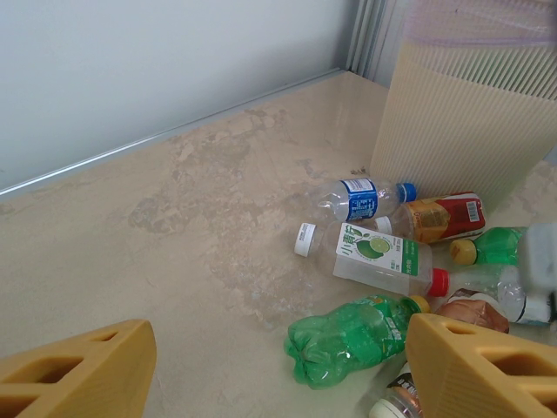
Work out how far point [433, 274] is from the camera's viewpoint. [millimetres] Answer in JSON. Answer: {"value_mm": 378}
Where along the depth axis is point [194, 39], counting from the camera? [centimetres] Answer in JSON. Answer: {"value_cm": 63.0}
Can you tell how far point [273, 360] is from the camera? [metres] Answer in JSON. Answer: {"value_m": 0.336}
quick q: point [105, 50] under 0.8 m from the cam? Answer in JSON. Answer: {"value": true}
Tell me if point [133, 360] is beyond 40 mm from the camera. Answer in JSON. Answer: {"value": true}
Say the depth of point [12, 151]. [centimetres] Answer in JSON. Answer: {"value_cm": 53.0}
